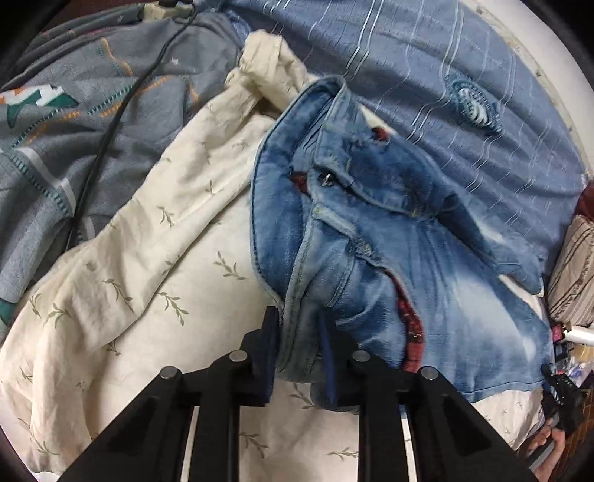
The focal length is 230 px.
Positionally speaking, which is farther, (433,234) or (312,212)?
(433,234)

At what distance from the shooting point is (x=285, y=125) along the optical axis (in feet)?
0.69

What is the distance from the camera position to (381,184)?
220 mm

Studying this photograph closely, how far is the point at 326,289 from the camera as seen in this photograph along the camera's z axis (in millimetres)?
127

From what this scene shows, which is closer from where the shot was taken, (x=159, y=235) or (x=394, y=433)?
(x=394, y=433)

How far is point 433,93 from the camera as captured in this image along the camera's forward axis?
251 mm

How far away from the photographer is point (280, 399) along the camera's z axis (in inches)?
4.57

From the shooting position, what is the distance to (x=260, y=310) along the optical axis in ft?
0.47

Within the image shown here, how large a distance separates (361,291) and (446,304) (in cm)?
12.4

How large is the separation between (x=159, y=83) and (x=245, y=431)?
27.6cm

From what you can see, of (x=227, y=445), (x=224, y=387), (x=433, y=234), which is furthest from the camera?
(x=433, y=234)

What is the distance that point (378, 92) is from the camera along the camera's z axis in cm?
28.4

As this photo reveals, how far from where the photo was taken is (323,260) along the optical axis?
5.12 inches

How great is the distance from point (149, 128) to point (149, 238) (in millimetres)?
95

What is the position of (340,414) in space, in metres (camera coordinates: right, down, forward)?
(0.029, 0.102, 0.118)

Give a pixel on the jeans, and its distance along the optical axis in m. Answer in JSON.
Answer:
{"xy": [371, 230], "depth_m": 0.192}

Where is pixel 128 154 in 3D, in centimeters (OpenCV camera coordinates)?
(-12.7, -7.7, 12.5)

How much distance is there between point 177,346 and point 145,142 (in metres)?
0.15
